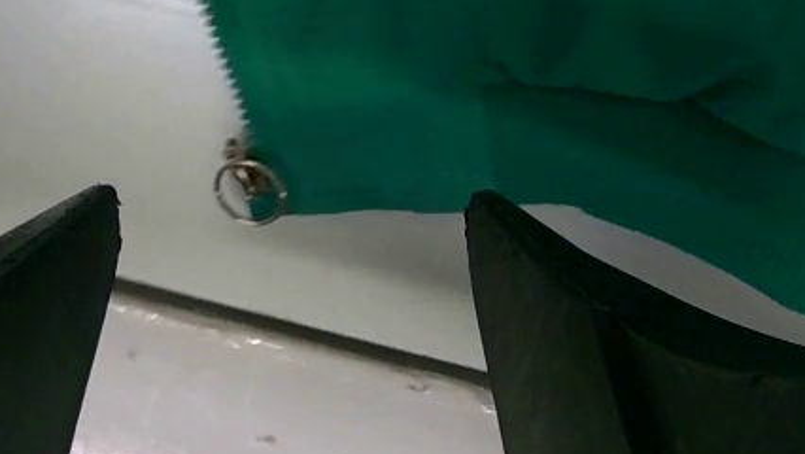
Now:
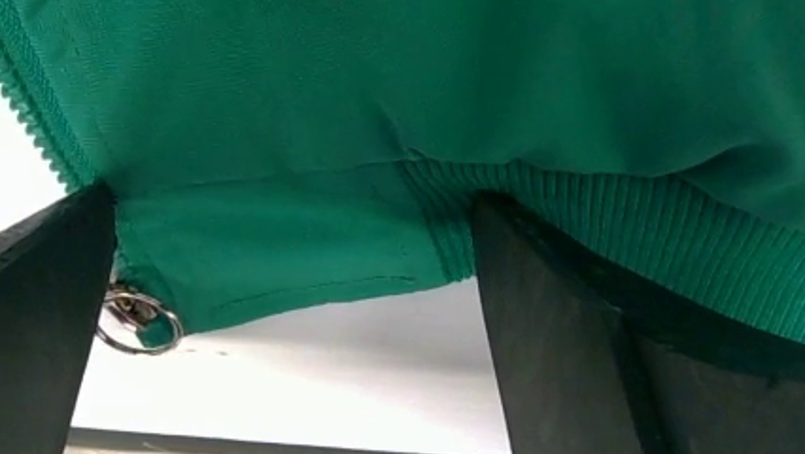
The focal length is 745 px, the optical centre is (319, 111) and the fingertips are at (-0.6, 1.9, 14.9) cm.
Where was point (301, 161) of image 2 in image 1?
[408, 83]
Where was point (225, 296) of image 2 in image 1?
[327, 183]
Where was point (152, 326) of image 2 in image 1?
[262, 199]
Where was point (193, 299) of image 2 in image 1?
[302, 182]
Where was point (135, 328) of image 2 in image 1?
[249, 197]
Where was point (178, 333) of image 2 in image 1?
[279, 212]
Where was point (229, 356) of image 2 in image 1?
[310, 245]
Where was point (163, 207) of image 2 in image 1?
[296, 103]
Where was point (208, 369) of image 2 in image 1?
[293, 253]
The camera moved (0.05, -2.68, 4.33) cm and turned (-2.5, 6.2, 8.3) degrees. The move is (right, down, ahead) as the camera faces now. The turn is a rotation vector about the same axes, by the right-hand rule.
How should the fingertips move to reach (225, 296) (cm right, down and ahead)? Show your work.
Match in image 1: (327, 183)
Lens distortion: small
With the camera's turn undone = (327, 183) rotated by (2.5, -6.2, -8.3) degrees = (255, 155)
Shift in y = 155 - 296 = -141 px
Pixels from centre = 155 - 111 = 44 px
Depth = (focal length * move down - pixels from centre * move ahead) / shift = (745 * (-2.68) - 44 * 4.33) / (-141) = (-1996.6 - 190.52) / (-141) = -2187.12 / (-141) = 15.5 cm
Right of the camera = (x - centre x) * depth / focal length = (225 - 319) * 15.5 / 745 = -2.0 cm
Down from the camera = (y - centre y) * depth / focal length = (296 - 111) * 15.5 / 745 = 3.8 cm
Offset = (right, down, depth) - fingertips = (-2.0, 3.8, 15.5) - (-0.6, 1.9, 14.9) = (-1.4, 1.9, 0.6) cm
Would closing now pinch that exact spot? maybe
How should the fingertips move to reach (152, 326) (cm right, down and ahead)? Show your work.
Match in image 1: (262, 199)
Lens distortion: small
With the camera's turn undone = (262, 199) rotated by (2.5, -6.2, -8.3) degrees = (192, 180)
Shift in y = 180 - 326 = -146 px
Pixels from centre = 180 - 111 = 69 px
Depth = (focal length * move down - pixels from centre * move ahead) / shift = (745 * (-2.68) - 69 * 4.33) / (-146) = (-1996.6 - 298.77) / (-146) = -2295.37 / (-146) = 15.7 cm
Right of the camera = (x - centre x) * depth / focal length = (152 - 319) * 15.7 / 745 = -3.5 cm
Down from the camera = (y - centre y) * depth / focal length = (326 - 111) * 15.7 / 745 = 4.5 cm
Offset = (right, down, depth) - fingertips = (-3.5, 4.5, 15.7) - (-0.6, 1.9, 14.9) = (-2.9, 2.6, 0.8) cm
Would closing now pinch that exact spot? no
